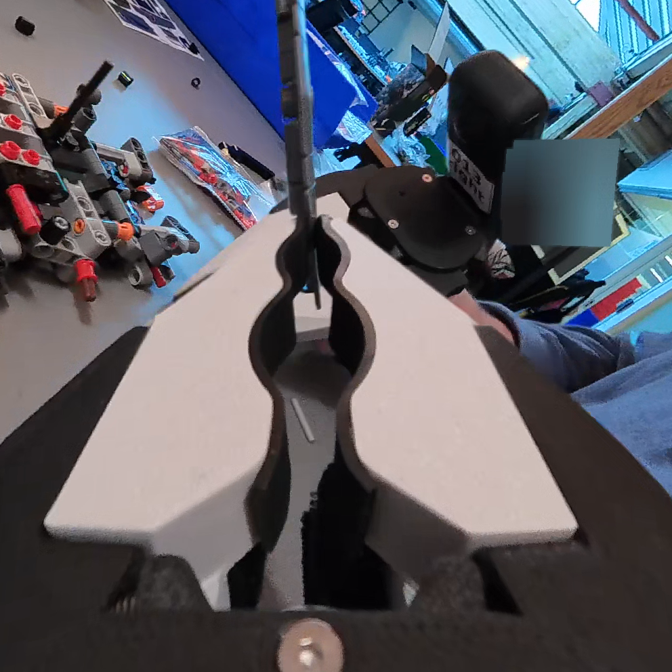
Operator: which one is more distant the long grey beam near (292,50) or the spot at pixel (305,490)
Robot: the spot at pixel (305,490)
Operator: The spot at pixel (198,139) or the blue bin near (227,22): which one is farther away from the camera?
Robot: the blue bin near (227,22)
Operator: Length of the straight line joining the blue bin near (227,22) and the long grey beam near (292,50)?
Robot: 22 inches
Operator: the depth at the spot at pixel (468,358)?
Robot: 4 inches
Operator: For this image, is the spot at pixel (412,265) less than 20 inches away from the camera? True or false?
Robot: true
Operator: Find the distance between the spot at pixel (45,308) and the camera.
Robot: 8 inches
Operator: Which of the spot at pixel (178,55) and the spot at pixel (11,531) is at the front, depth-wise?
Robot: the spot at pixel (11,531)
